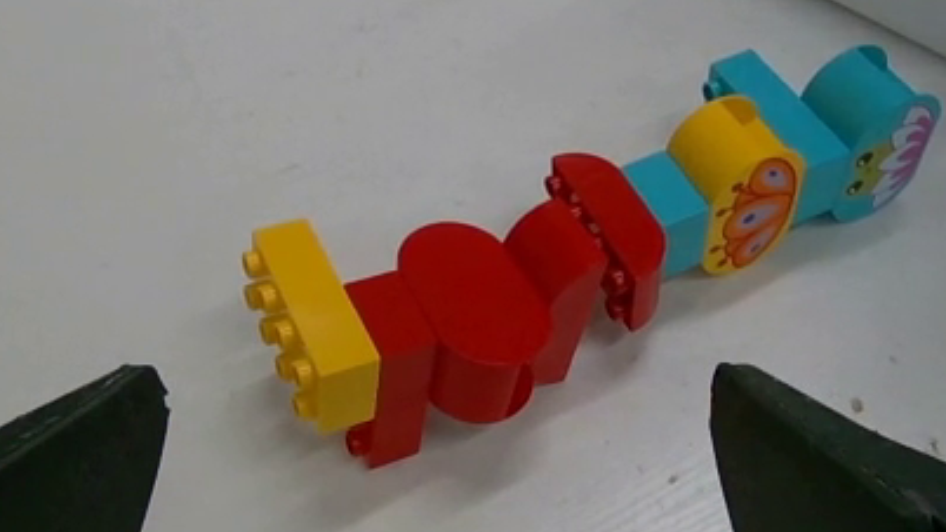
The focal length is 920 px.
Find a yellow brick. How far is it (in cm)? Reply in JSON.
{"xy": [330, 363], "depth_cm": 26.7}
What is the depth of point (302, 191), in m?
0.403
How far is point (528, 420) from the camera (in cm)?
32.7
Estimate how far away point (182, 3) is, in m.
0.492
